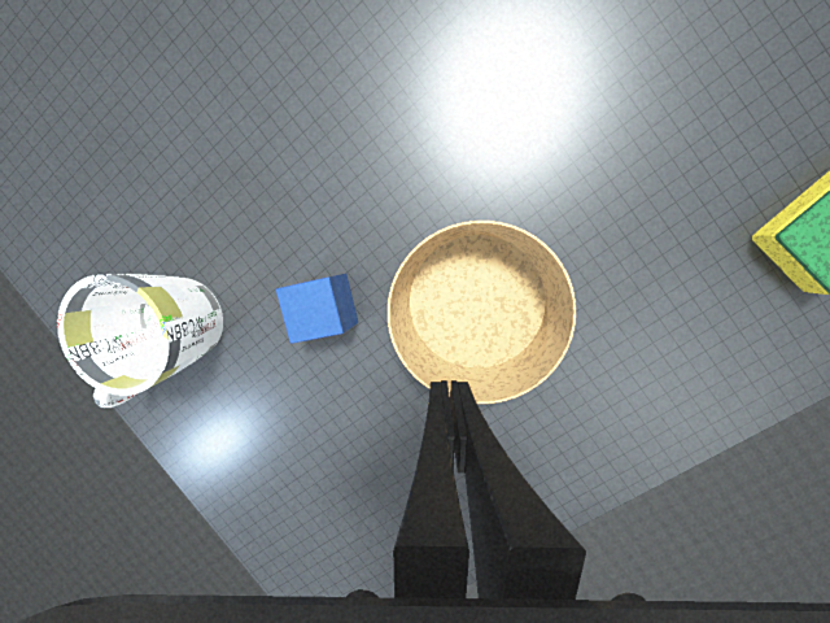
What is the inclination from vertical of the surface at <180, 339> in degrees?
4
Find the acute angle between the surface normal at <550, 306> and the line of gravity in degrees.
79
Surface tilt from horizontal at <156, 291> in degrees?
87
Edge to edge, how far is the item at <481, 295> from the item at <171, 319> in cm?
15.3
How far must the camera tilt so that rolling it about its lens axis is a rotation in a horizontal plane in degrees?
12
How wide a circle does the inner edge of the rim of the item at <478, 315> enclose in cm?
11.7
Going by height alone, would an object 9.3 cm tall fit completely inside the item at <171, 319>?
no
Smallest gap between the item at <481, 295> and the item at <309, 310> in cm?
3.9
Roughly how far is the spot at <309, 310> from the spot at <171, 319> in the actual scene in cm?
9.5
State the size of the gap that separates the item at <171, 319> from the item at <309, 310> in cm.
7.1
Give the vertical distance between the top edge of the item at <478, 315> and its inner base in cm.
5.5
